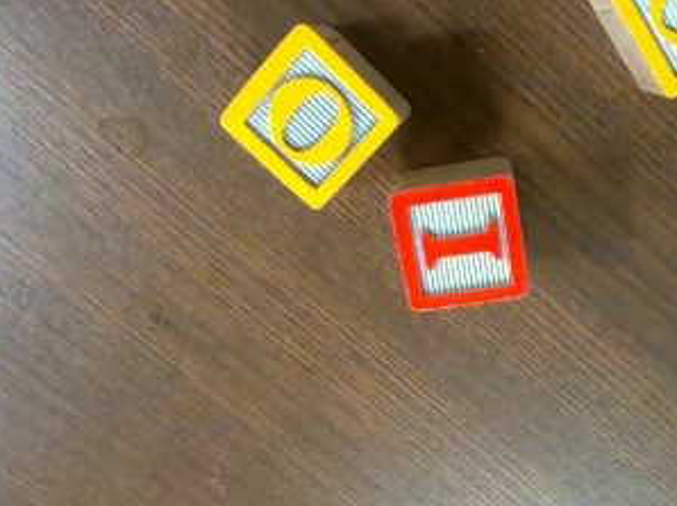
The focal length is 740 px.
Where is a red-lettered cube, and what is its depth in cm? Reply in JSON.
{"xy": [455, 200], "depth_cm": 17.1}
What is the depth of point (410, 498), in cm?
23.7
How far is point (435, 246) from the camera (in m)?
0.17
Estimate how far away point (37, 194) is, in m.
0.21
